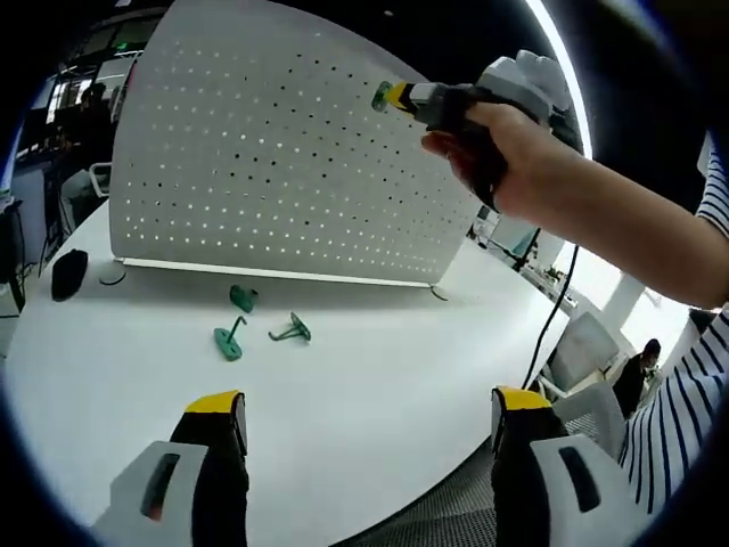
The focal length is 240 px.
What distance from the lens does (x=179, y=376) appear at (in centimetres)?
17.0

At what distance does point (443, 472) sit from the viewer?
0.627ft

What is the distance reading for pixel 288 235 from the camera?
13.98 inches

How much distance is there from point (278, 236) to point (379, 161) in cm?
19.7

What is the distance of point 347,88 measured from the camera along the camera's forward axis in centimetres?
25.2

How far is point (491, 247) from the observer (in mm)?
1927

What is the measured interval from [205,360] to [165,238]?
0.632 ft

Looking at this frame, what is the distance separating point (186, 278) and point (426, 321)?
16.90 inches

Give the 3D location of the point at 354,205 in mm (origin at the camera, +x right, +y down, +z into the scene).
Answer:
(-19, -122, 378)

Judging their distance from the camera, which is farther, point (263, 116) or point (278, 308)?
point (278, 308)

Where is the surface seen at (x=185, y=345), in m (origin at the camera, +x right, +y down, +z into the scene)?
(-0.198, 0.071, 0.202)

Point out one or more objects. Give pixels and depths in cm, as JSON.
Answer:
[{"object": "white table", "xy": [386, 399], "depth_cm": 26.4}, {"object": "plate", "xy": [252, 149], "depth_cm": 25.3}]

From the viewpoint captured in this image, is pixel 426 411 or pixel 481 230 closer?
pixel 426 411

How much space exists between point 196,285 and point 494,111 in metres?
0.393

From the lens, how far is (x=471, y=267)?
1.056m

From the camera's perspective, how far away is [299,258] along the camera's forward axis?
388 millimetres

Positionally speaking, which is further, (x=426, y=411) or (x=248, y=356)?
(x=426, y=411)

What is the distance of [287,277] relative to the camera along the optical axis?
397 millimetres
